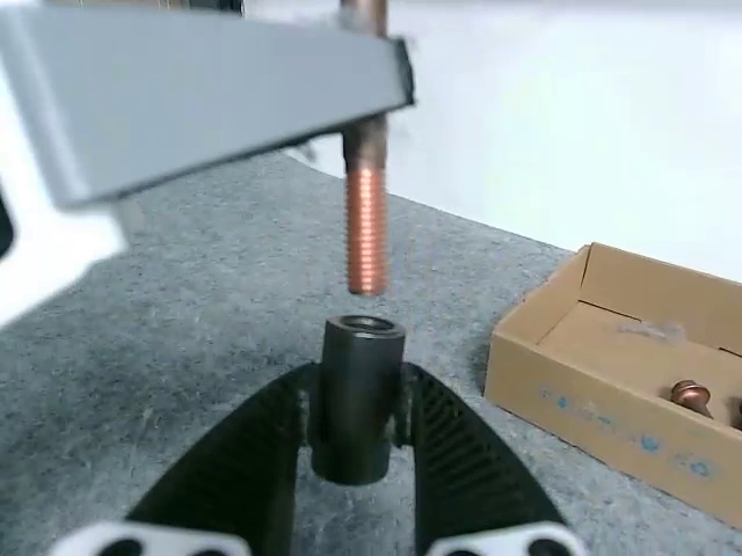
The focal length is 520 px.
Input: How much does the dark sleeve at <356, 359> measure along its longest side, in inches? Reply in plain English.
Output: Measured end to end, the dark sleeve at <356, 359> is approximately 1.6 in.
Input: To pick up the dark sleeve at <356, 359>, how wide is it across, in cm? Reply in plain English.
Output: The width across the dark sleeve at <356, 359> works out to 2.4 cm.
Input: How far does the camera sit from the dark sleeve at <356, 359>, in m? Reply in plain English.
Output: From where the picture was taken, the dark sleeve at <356, 359> is about 0.120 m away.
